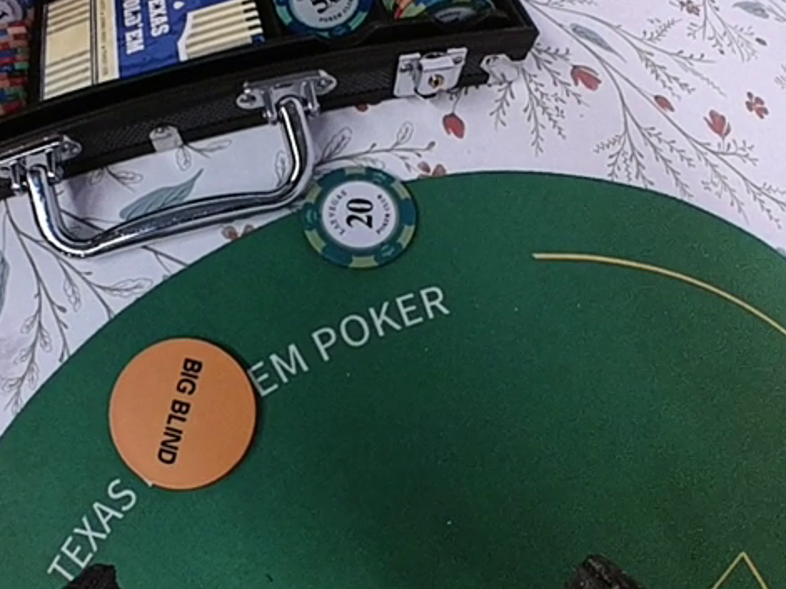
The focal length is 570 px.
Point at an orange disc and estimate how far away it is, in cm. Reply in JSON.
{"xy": [186, 401], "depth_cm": 17.5}
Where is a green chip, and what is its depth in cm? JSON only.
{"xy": [359, 214], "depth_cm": 19.6}
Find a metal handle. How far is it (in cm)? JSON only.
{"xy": [207, 211], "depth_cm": 19.2}
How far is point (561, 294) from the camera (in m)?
0.193
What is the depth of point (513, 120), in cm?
21.8
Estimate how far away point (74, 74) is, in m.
0.191
